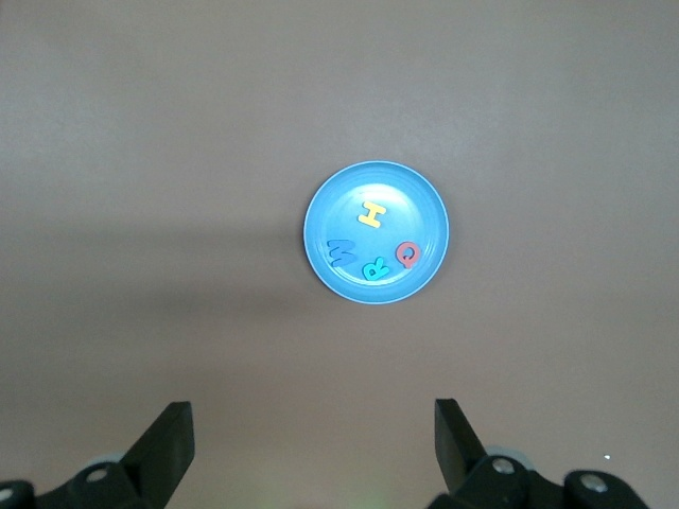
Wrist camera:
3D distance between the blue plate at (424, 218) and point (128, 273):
16.9 inches.
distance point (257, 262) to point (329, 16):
13.4 inches.
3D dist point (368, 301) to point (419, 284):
2.9 inches.
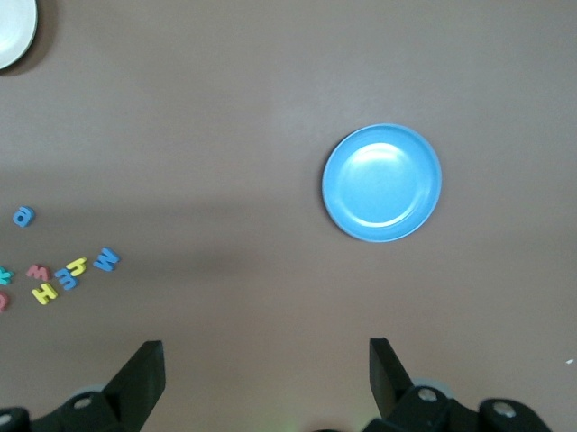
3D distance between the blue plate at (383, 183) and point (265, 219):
8.4 inches.
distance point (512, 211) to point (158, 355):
25.8 inches.
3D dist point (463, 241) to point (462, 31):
13.9 inches.
